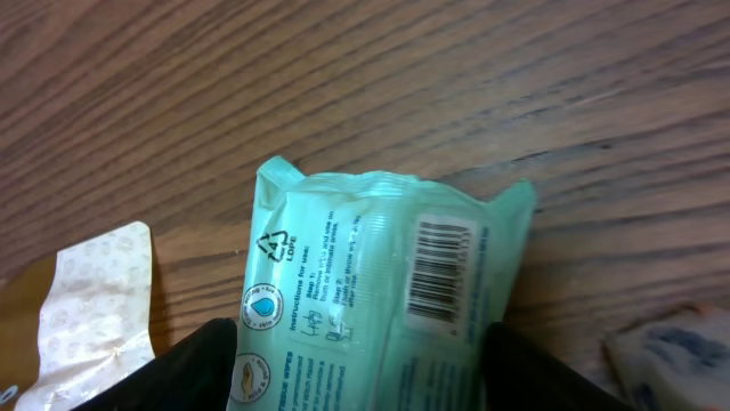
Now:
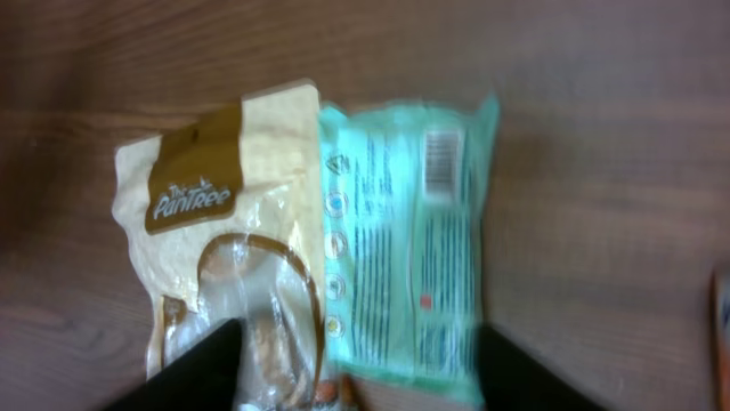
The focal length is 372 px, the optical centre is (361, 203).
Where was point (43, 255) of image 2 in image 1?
out of view
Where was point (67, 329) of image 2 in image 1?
out of view
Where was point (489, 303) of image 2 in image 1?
out of view
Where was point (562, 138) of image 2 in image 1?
hidden
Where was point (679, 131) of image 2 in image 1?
[492, 184]
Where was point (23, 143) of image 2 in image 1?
out of view
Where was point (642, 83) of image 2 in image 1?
[433, 142]
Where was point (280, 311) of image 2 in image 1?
out of view
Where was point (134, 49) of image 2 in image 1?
out of view
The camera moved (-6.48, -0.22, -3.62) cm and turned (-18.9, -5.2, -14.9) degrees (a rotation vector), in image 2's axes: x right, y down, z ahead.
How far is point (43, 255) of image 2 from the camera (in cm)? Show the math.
Same point in image 1: out of view, so can't triangulate
Depth by eye ~ 29.4 cm
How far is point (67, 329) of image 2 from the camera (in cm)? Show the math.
Same point in image 1: out of view, so can't triangulate
Depth by eye ~ 29.5 cm
